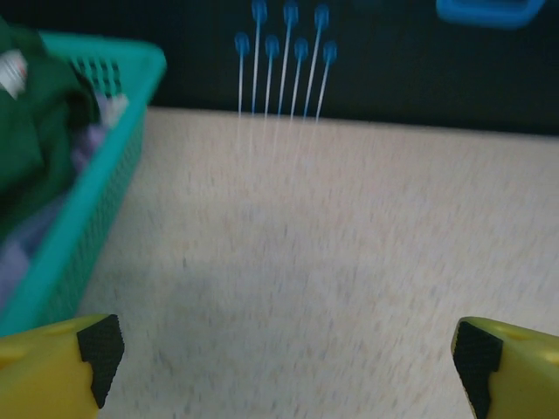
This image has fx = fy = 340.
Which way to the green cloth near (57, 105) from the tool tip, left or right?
left
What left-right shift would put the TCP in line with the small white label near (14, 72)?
176 mm to the left
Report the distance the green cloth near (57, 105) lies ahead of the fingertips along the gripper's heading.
172 mm
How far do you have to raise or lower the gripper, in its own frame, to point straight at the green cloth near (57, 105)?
31 mm up
